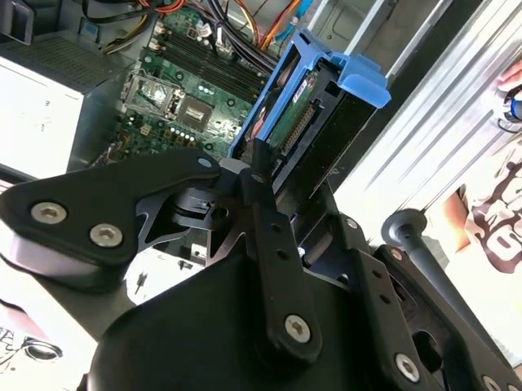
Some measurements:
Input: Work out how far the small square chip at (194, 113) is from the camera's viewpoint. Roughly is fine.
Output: Roughly 45cm from the viewpoint.
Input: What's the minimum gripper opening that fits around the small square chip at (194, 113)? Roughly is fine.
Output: It's about 4cm across.
